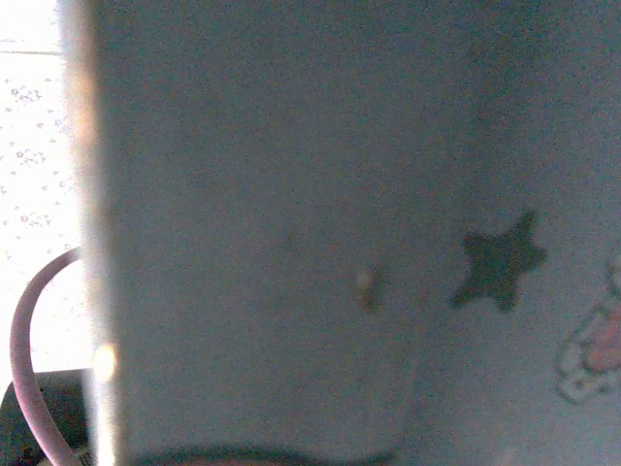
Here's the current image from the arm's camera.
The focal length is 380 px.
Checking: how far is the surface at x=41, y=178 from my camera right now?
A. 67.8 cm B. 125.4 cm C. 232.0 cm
A

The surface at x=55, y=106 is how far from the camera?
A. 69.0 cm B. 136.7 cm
A

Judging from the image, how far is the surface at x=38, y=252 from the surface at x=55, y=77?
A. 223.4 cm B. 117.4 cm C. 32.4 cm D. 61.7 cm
C

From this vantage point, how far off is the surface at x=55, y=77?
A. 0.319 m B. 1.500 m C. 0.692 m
C

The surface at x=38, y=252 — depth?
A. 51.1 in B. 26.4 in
B

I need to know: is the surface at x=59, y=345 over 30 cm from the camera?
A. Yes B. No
A

